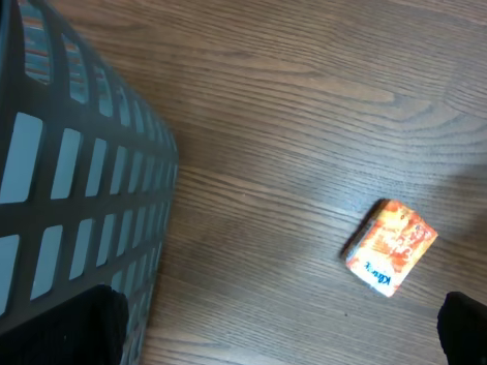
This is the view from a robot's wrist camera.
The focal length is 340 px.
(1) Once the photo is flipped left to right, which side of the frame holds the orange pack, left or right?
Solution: Left.
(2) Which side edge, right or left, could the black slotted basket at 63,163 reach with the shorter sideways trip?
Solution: Left.
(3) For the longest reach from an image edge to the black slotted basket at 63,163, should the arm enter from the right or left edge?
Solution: Right.
